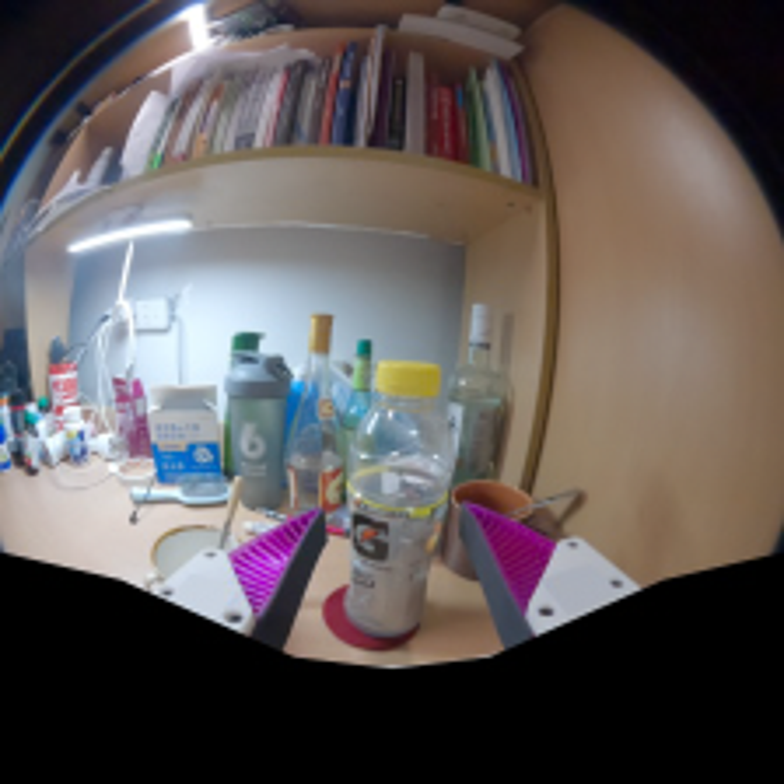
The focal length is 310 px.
**To carry the yellow cap @ (407, 379) over to the bright strip light @ (162, 225), should the arm head toward the left side of the frame?
(1) yes
(2) no**
(1) yes

**Scanning upward from the bottom edge of the image, which of the bright strip light @ (162, 225) or the yellow cap @ (407, 379) do you hit first?
(1) the yellow cap
(2) the bright strip light**
(1) the yellow cap

**To reach the bright strip light @ (162, 225) from the image centre, should the gripper move towards or away from the image's left edge?
(1) towards
(2) away from**
(1) towards

